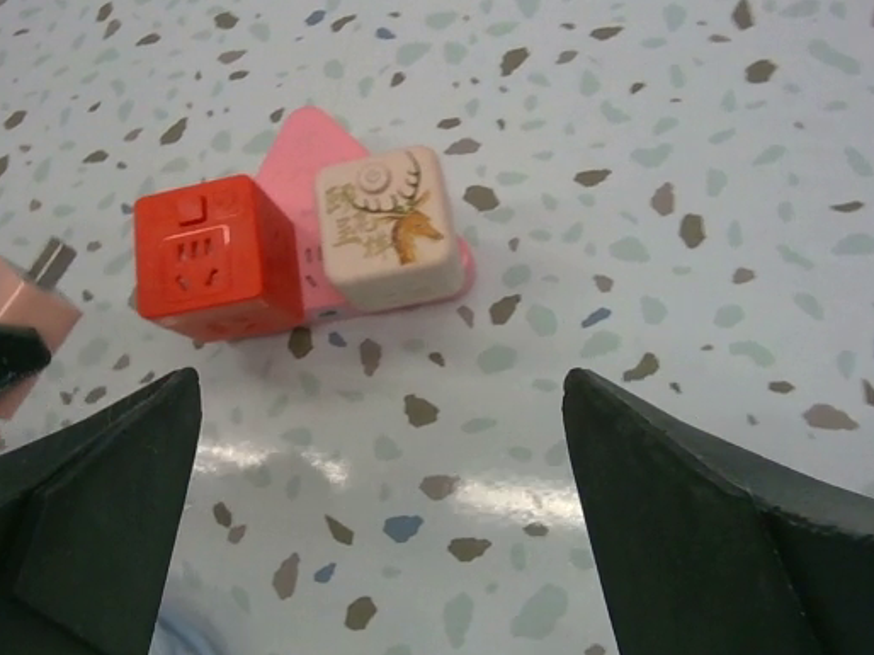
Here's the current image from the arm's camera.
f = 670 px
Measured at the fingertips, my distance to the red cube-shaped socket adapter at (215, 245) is 16.6cm.
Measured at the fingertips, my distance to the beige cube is 13.4cm.
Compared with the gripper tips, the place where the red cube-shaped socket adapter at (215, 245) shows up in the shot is higher.
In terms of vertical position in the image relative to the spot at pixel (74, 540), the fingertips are further up.
